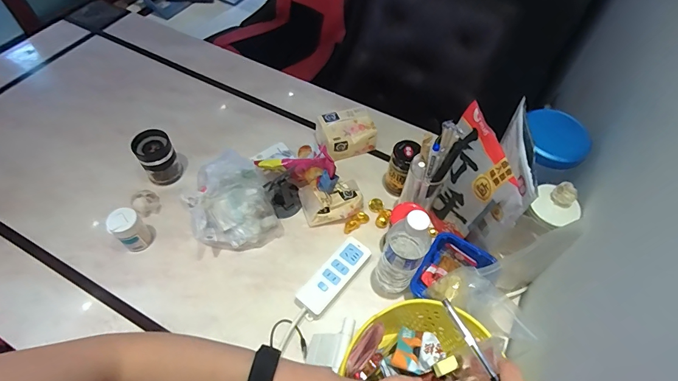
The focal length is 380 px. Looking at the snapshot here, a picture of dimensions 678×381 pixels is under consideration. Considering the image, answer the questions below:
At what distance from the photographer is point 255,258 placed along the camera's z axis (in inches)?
29.43

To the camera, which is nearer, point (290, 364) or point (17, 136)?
point (290, 364)

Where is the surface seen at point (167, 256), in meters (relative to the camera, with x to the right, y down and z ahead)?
(-0.332, 0.127, 0.727)

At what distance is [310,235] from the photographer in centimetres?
77.8

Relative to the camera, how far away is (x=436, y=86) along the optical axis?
119.5 centimetres

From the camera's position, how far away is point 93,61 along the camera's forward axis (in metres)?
0.995

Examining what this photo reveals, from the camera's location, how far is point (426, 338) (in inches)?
22.02

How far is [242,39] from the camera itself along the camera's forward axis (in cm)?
167.8

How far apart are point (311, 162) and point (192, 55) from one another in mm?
581

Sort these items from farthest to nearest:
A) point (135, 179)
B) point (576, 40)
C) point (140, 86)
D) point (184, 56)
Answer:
point (576, 40) → point (184, 56) → point (140, 86) → point (135, 179)

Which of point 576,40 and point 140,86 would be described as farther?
point 576,40

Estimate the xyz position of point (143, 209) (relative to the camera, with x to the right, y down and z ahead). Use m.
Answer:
(-0.396, 0.039, 0.764)

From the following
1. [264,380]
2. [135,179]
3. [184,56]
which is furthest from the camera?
[184,56]

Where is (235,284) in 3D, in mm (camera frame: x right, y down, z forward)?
(-199, 180, 722)

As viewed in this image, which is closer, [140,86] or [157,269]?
[157,269]

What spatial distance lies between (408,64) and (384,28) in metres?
0.154

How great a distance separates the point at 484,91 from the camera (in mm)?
1839

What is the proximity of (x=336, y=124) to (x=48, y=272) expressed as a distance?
634 mm

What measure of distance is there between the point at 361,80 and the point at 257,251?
2.580 ft

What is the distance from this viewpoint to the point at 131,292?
68.9 cm

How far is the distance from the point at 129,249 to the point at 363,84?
2.959 ft

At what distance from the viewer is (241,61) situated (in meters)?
1.053

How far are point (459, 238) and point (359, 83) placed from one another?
764 millimetres
